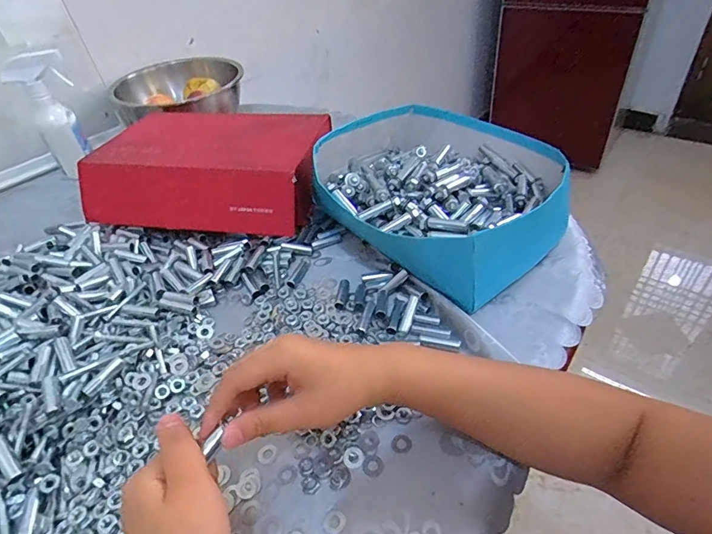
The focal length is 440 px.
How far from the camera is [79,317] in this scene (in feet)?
1.469

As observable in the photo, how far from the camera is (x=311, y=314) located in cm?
46.7

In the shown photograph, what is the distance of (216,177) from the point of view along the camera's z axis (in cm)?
54.0

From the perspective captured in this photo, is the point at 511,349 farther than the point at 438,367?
Yes

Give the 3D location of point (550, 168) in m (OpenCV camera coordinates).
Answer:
(0.234, -0.118, 0.520)

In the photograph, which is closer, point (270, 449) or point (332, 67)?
point (270, 449)

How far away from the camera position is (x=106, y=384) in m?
0.408

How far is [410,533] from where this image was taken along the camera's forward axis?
1.023 ft

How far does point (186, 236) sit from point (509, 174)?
16.71 inches

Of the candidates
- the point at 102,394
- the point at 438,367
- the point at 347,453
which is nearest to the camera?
the point at 438,367

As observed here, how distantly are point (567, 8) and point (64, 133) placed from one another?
61.70 inches

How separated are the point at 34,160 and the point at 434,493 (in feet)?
2.864

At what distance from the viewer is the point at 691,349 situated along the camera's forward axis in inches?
55.73

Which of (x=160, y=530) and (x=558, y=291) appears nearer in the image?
(x=160, y=530)

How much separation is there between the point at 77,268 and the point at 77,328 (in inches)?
5.19

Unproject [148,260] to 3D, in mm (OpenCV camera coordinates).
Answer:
(-254, -8, 542)

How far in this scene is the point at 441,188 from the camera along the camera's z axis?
475 mm

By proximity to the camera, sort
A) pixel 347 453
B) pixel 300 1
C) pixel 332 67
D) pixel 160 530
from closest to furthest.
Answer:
pixel 160 530 < pixel 347 453 < pixel 300 1 < pixel 332 67

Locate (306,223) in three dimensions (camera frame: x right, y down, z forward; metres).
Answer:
(-0.063, -0.057, 0.575)

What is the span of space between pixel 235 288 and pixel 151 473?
0.264 metres

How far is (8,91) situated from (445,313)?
831 millimetres

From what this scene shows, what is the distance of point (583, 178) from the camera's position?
77.65 inches

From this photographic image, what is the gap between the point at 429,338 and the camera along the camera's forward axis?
42.9cm
